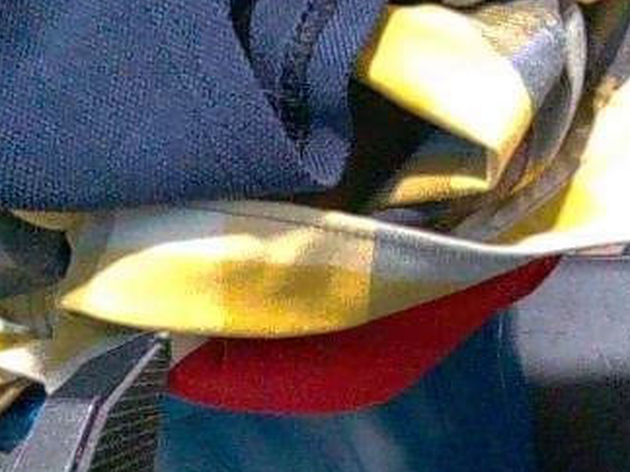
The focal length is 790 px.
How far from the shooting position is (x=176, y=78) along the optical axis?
144mm

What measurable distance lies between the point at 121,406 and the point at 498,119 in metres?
0.098

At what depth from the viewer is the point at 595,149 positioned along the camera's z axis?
0.210 meters

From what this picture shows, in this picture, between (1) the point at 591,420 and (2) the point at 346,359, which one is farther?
(1) the point at 591,420

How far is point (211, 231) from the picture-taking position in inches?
6.46

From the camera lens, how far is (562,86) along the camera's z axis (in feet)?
0.619

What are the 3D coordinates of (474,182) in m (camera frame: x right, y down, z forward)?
(0.034, -0.011, 0.166)

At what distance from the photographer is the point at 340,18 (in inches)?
6.02

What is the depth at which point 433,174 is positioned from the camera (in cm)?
17.0

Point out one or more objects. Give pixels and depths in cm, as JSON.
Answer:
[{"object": "navy shirt", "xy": [75, 51], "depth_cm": 14.8}]

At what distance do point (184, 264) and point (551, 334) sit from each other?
0.430 metres

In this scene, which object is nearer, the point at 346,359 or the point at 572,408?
the point at 346,359

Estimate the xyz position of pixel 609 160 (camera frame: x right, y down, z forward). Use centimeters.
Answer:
(7.8, -2.0, 20.8)

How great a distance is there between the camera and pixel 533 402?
20.21 inches

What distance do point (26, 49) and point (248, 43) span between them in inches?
1.64

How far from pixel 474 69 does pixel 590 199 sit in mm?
61

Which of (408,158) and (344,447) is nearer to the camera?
(408,158)

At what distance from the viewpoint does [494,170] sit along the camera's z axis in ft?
0.532
